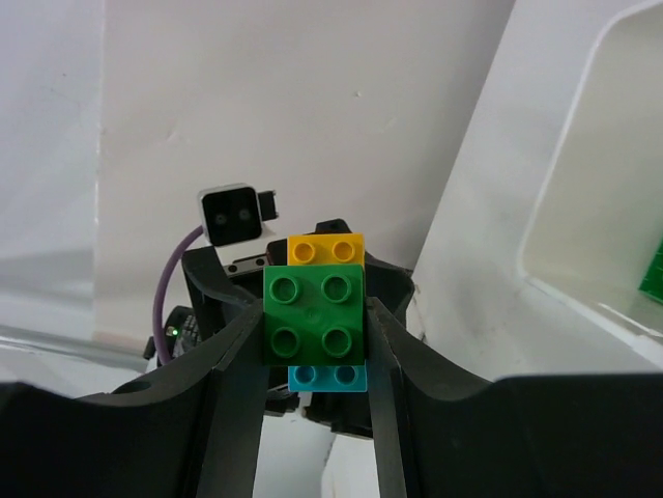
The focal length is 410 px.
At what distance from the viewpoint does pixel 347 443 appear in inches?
34.73

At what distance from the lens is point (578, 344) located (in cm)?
29.9

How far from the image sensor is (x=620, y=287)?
233 millimetres

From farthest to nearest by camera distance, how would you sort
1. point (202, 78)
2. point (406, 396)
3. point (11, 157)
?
point (11, 157), point (202, 78), point (406, 396)

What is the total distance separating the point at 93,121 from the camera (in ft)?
2.292

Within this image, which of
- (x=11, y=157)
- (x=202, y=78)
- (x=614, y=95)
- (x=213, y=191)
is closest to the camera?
(x=614, y=95)

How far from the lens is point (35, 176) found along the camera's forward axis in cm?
73.7

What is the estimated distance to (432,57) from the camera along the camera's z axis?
62.2 centimetres

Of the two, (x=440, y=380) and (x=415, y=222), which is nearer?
(x=440, y=380)

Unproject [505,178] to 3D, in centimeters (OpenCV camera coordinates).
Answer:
(19.2, -8.2, 45.6)

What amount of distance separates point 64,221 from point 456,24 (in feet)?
2.527

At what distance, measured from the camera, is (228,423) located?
0.271ft

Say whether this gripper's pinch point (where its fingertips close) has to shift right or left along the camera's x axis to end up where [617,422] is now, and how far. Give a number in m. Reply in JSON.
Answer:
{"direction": "right", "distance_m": 0.027}

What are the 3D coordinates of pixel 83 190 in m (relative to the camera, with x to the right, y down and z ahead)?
(-0.463, -0.114, 0.751)

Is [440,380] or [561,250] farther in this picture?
[561,250]

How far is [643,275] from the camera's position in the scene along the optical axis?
231 millimetres

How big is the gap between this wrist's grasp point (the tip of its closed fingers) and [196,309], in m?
0.133

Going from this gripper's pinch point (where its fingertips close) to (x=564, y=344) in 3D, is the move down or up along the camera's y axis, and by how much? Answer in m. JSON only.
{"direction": "down", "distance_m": 0.052}

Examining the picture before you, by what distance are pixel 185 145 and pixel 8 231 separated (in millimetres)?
427

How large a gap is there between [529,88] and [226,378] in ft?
1.575

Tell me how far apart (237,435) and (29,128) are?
0.833 meters

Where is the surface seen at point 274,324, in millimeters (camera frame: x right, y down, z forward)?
(-19, 23, 131)

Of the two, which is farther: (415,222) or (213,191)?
(415,222)

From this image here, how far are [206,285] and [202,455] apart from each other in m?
0.177

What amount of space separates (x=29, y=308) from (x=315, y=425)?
2.209 ft

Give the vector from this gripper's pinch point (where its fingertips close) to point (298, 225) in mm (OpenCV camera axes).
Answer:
(-57, -66, 583)

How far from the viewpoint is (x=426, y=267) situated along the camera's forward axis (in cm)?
64.6
